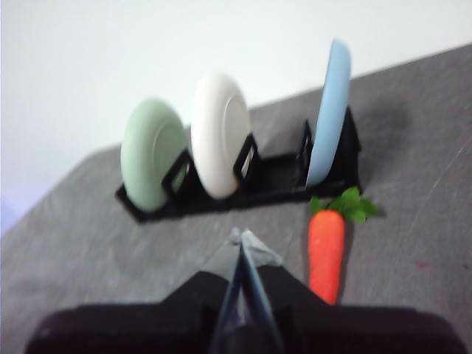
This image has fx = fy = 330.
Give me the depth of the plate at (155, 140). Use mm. 517 millimetres
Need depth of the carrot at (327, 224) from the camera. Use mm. 379 millimetres
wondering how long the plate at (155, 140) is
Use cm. 16.9 centimetres
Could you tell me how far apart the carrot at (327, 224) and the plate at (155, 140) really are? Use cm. 29.2 centimetres
